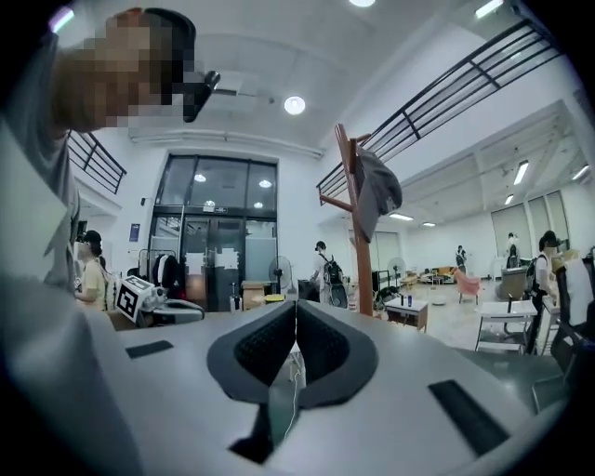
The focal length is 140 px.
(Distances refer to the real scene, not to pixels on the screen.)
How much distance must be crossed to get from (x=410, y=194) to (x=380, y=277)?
3.02m

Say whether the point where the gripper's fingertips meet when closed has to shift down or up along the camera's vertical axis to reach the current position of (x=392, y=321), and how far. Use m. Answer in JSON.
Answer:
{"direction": "down", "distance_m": 1.409}

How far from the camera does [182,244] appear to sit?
2.98m

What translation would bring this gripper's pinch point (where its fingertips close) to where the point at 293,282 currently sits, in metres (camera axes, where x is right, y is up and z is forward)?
(-0.129, -1.215, 3.423)

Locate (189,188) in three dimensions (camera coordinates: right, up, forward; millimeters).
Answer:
(-2995, 1240, 3174)

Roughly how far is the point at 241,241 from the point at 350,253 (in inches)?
130.47

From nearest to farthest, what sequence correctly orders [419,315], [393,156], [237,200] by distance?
[419,315] < [393,156] < [237,200]

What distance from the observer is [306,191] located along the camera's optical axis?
4199 millimetres

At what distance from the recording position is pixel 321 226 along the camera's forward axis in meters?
4.13

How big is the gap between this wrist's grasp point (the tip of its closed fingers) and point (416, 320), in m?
2.67

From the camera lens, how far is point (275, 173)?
4290 millimetres

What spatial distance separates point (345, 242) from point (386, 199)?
167.36 inches

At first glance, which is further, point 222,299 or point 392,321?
point 222,299

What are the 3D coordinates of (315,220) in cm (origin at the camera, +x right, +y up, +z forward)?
(50.4, 37.5, 410.2)

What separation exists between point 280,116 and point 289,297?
15.907 feet

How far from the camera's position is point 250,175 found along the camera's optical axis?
3957 mm

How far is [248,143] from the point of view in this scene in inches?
142.90

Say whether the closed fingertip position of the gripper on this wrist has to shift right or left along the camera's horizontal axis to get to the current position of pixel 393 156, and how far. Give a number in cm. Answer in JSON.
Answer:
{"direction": "right", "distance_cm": 151.9}

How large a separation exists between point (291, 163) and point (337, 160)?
4.834 feet

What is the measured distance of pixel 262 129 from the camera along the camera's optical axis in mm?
3522

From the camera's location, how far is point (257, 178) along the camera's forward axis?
4.02 m

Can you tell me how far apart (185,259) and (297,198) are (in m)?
3.47

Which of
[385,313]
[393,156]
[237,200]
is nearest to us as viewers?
[393,156]

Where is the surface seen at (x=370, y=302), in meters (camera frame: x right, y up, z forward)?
(0.163, -0.157, 0.278)

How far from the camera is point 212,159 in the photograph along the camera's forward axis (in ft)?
11.70

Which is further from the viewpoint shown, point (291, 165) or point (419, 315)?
point (291, 165)
